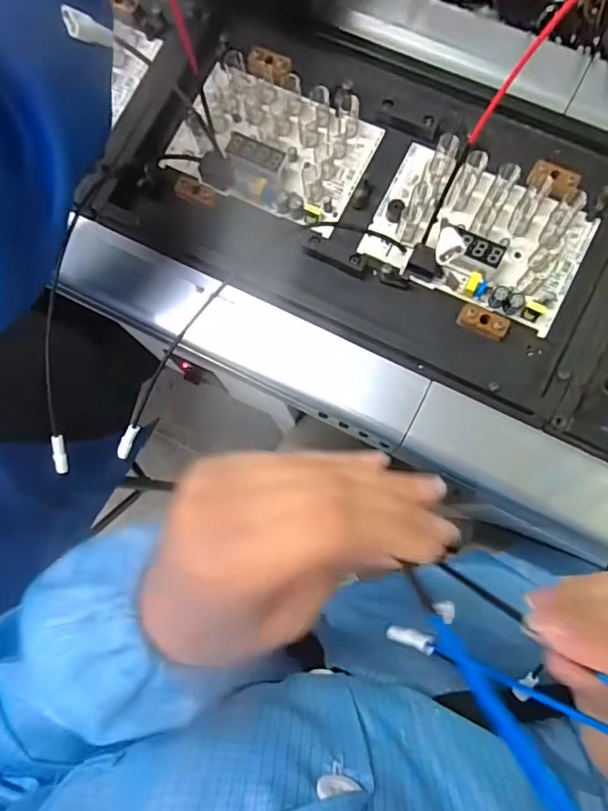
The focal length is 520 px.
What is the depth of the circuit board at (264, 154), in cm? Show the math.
Opposite edges: (198, 97), (361, 177)
True span: about 12.7 cm
Apparent span = sqrt((361 - 198)^2 + (177 - 97)^2) = 182 px
Distance = focal length * true span / apparent span = 520 * 12.7 / 182 = 36.3 cm
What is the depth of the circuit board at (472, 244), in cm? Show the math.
Opposite edges: (392, 179), (582, 262)
True span: about 13.5 cm
Apparent span = sqrt((582 - 392)^2 + (262 - 179)^2) = 207 px
Distance = focal length * true span / apparent span = 520 * 13.5 / 207 = 33.9 cm
